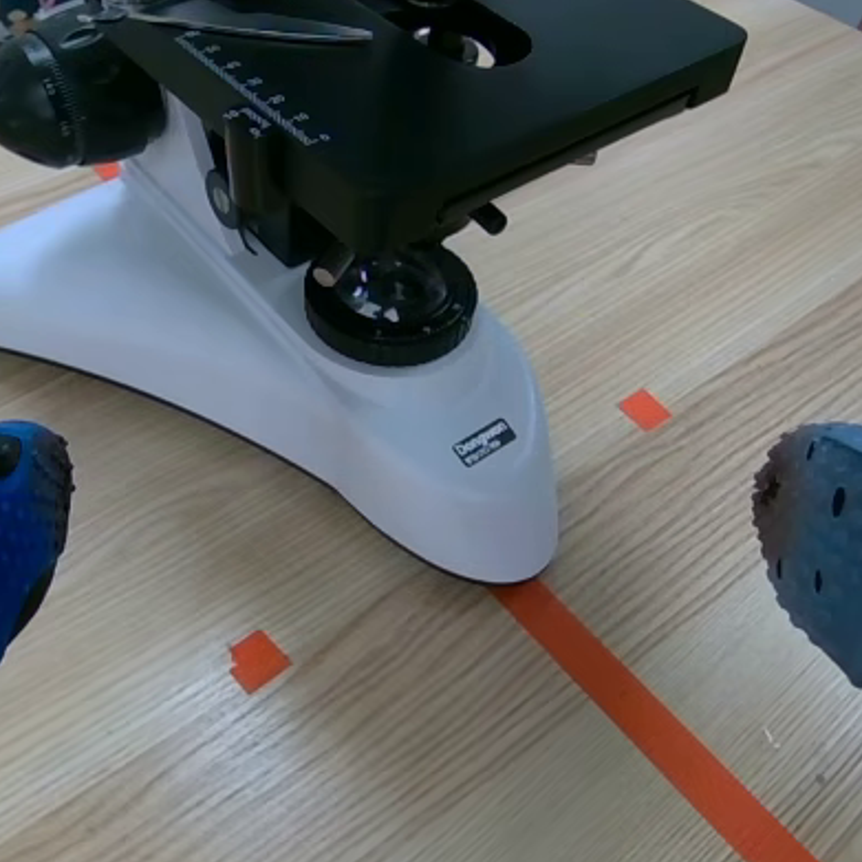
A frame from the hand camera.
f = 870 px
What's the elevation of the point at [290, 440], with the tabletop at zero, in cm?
3.2 centimetres

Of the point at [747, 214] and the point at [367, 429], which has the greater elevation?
the point at [367, 429]

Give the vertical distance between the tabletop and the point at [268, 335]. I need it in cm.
6.4 centimetres

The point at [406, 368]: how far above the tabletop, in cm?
7.5 centimetres

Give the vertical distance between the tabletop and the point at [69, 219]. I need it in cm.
5.4 centimetres

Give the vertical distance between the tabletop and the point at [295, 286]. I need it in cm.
8.0 centimetres

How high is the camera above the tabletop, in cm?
30.3 centimetres

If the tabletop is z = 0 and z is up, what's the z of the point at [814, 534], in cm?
21.9 centimetres

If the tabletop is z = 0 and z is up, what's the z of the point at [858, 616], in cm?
21.9 centimetres

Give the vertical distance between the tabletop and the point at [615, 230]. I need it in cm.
0.0 centimetres

